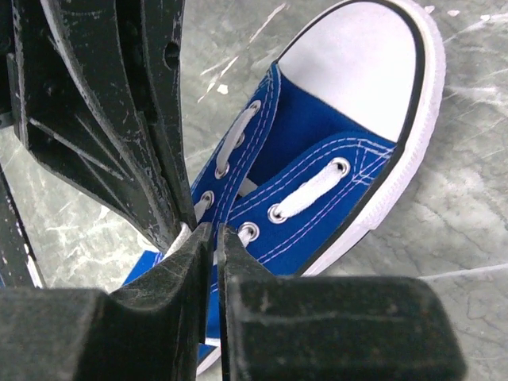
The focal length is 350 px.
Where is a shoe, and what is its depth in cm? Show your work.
Pixel: (307, 174)
Opposite edges: (260, 83), (408, 181)
Apparent span = √((408 - 260)² + (181 - 83)²) = 178 px
True span ≈ 8.2 cm
Depth = focal length · true span / apparent span = 350 · 8.2 / 178 = 16.1 cm
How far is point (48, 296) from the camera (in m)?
0.034
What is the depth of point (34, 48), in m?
0.108
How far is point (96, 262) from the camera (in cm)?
29.0
